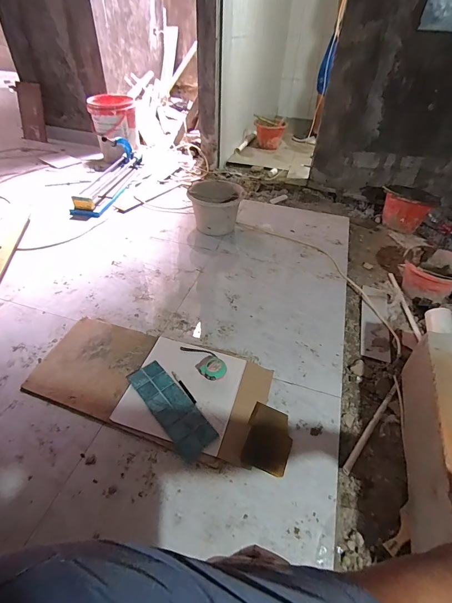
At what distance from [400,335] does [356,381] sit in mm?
292

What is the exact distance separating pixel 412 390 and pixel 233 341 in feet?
1.80

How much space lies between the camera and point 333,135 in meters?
2.01

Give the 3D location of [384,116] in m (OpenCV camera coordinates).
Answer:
(0.990, -1.156, 1.927)

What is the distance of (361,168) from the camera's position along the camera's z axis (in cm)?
207.9

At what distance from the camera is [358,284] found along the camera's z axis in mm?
1357

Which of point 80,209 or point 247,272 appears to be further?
point 80,209

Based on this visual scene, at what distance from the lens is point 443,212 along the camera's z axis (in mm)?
2084

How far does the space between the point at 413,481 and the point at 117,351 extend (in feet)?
2.85

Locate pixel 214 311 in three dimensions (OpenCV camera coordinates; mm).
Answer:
(-44, 36, 1148)

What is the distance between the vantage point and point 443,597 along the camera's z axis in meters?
0.23

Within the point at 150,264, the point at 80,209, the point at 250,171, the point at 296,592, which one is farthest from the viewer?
the point at 250,171

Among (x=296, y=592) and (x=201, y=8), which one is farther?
(x=201, y=8)

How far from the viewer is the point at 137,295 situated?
1202 mm

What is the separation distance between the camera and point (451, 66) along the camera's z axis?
5.691ft

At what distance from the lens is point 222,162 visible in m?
2.48

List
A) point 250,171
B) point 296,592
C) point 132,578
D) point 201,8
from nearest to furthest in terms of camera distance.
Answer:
point 132,578
point 296,592
point 201,8
point 250,171

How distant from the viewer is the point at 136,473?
0.73 m

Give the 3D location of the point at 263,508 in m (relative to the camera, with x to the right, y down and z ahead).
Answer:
(0.083, 0.462, 0.688)

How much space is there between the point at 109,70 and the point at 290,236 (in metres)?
1.96

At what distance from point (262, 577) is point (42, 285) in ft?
4.24

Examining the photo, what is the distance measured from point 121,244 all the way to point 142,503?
1088mm

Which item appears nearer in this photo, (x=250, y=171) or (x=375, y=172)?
(x=375, y=172)
